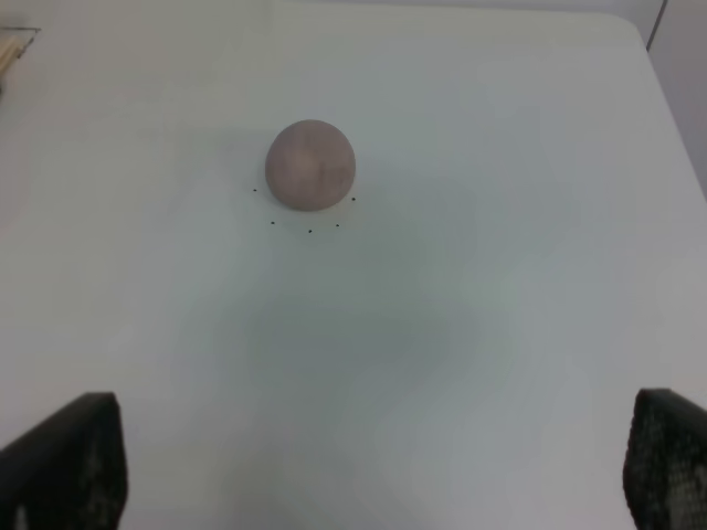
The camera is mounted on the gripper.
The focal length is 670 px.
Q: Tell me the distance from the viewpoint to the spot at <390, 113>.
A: 58 centimeters
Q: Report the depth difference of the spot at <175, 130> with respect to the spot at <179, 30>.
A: -10 centimeters
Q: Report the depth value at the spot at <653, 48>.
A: 72 centimeters
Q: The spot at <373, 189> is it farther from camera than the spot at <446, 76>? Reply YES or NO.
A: NO
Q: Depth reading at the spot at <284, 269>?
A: 47 centimeters
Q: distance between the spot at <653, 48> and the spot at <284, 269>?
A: 50 centimeters
